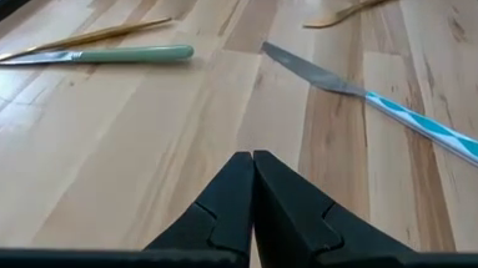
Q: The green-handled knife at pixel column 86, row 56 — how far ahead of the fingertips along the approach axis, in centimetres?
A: 25.0 centimetres
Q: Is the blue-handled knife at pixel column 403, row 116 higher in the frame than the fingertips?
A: yes
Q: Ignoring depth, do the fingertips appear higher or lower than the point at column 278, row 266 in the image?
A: higher
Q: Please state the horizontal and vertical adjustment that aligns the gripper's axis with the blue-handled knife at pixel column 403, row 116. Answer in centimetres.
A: 12.4 centimetres right, then 5.5 centimetres down
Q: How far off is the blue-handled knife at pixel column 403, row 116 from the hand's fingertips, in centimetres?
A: 22.2 centimetres
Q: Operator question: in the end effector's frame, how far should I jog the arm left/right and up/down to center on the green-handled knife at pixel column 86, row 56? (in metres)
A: 0.127 metres left, then 0.029 metres down
